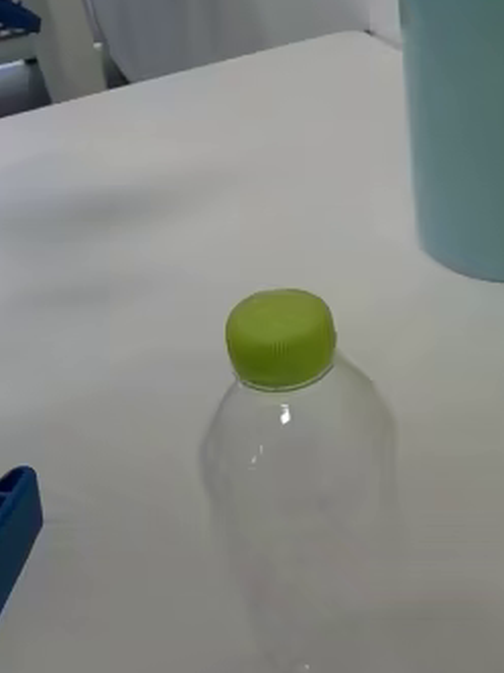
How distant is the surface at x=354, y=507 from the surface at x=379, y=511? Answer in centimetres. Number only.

1.5

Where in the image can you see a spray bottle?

not visible

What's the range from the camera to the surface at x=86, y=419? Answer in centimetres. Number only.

51.4

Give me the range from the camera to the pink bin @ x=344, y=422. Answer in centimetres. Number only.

not in the image

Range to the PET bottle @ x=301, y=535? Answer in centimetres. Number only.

24.7

